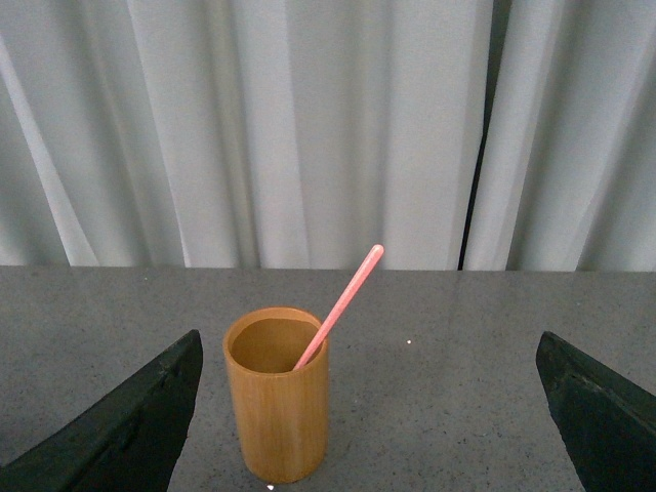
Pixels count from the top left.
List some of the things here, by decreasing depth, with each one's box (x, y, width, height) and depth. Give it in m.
orange cup: [222, 306, 107, 177]; 0.300 m
pink straw: [293, 245, 91, 125]; 0.277 m

